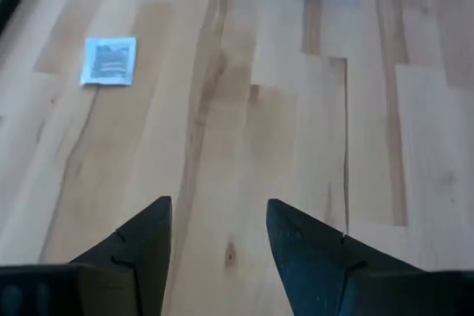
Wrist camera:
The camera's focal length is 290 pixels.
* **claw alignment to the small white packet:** Left by 9.7 centimeters; up by 4.7 centimeters.
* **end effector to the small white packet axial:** 19.7 centimeters.
